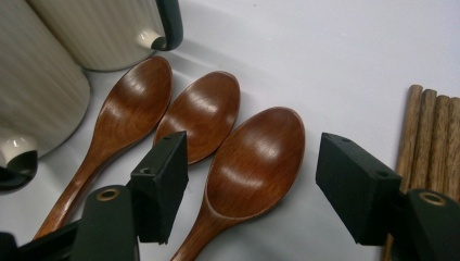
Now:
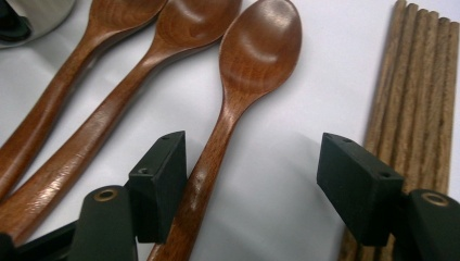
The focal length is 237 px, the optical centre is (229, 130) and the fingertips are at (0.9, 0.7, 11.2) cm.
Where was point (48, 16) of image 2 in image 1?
[59, 135]
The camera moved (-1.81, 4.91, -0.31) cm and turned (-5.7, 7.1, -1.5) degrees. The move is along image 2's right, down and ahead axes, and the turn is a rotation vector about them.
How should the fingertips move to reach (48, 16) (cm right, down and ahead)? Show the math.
Match in image 1: (59, 135)
Lens distortion: small
Corrected for the turn = (59, 135) rotated by (5.7, -7.1, 1.5) degrees = (9, 105)
Parallax in y = 105 - 16 = 89 px
Pixels from centre = 105 - 130 = -25 px
Depth = (focal length · move down - pixels from centre · move ahead) / parallax = (237 · 4.91 - (-25) · (-0.31)) / 89 = (1163.67 - 7.75) / 89 = 1155.92 / 89 = 13.0 cm
Right of the camera ≈ -10.1 cm
Down from the camera ≈ -6.3 cm
Offset = (right, down, depth) - fingertips = (-10.1, -6.3, 13.0) - (0.9, 0.7, 11.2) = (-11.0, -7.0, 1.8) cm
If I closed now, would that point be between the fingertips? no
